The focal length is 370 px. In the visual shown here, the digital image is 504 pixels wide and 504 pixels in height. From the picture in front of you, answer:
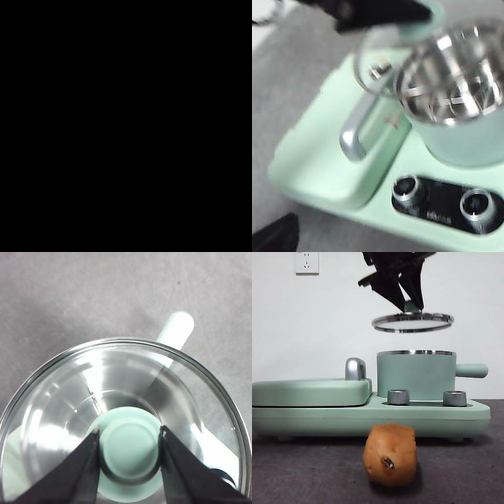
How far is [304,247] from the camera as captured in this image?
0.511 m

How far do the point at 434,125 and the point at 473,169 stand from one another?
3.13 inches

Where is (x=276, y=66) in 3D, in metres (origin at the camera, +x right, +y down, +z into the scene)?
(-0.232, -0.137, 0.891)

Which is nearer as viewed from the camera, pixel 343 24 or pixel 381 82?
pixel 343 24

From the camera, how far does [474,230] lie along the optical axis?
351 mm

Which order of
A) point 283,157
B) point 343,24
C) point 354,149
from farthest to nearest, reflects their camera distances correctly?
point 283,157, point 354,149, point 343,24

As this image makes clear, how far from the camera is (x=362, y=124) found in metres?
0.433

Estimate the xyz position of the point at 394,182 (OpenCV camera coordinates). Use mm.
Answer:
(19, 64, 413)

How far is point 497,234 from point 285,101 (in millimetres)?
553

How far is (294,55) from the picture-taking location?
890mm

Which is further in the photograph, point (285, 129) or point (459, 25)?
point (285, 129)

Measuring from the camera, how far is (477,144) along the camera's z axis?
0.360m

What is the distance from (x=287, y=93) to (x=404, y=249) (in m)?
0.467

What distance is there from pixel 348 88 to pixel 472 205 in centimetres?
27.3

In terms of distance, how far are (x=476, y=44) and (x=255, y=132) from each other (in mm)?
509

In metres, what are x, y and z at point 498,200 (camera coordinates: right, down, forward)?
(0.120, 0.074, 0.356)

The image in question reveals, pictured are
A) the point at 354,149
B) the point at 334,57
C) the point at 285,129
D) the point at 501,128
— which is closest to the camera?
the point at 501,128

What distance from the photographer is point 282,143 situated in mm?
535

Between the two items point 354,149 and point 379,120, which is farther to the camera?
point 379,120

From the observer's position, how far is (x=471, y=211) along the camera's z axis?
13.68 inches

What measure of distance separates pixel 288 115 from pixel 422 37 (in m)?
0.403

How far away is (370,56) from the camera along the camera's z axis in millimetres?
574

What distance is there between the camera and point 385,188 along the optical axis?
1.438ft
